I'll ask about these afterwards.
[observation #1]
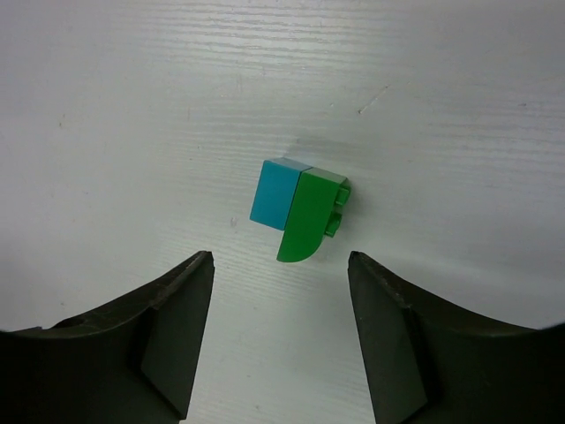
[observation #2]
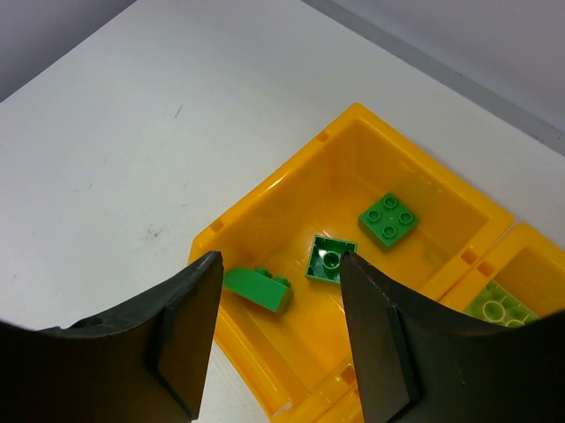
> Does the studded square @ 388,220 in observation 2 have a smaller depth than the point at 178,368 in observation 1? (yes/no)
no
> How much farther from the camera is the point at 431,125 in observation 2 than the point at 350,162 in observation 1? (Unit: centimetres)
11.5 centimetres
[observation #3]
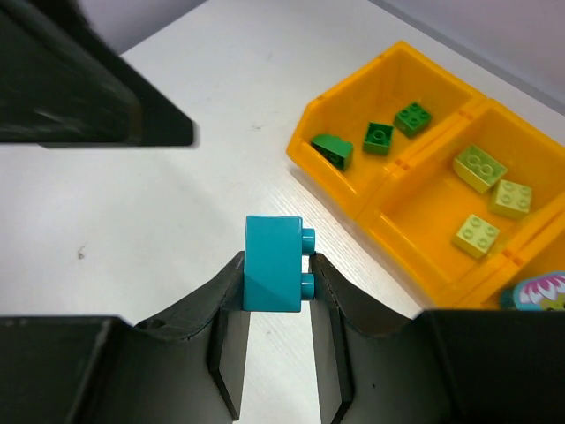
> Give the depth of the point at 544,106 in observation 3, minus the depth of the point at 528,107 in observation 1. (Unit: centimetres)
26.8 centimetres
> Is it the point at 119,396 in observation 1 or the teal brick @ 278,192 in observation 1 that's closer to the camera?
the point at 119,396 in observation 1
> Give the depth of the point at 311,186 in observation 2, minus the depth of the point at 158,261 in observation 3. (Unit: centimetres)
-15.5 centimetres
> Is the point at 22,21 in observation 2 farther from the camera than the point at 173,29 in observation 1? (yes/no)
yes
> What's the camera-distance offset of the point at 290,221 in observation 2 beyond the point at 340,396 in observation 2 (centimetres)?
9.6 centimetres
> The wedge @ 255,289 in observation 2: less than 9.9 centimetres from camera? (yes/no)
no
